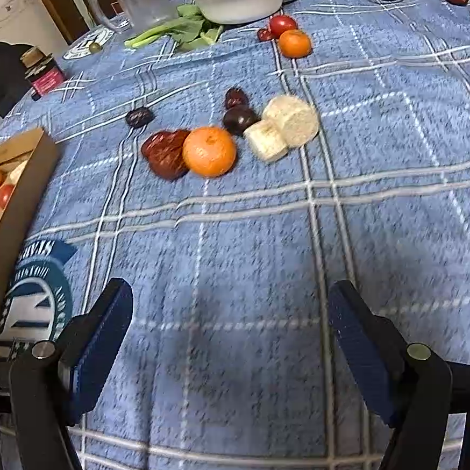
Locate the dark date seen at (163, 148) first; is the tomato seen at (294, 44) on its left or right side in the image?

right

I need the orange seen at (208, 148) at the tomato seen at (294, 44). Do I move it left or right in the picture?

right

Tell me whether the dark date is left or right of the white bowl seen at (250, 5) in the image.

left

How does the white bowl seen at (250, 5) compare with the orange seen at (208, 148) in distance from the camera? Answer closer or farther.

farther

